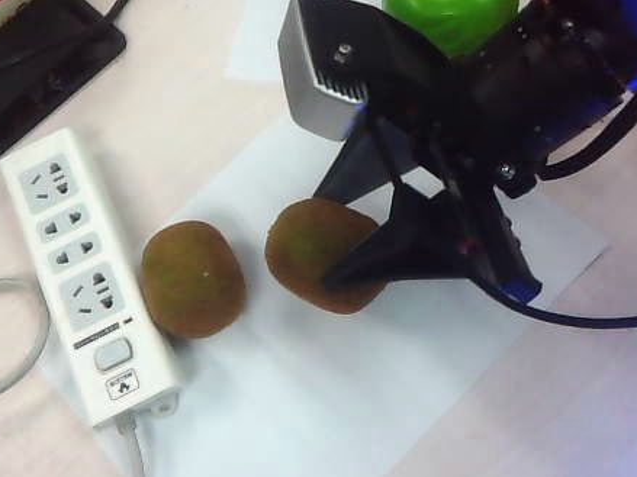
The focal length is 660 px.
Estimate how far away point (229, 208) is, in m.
0.440
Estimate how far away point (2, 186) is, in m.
0.480
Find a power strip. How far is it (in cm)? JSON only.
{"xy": [121, 358], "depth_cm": 37.8}
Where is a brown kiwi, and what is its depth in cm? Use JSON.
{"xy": [317, 231], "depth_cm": 34.2}
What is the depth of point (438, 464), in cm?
36.1
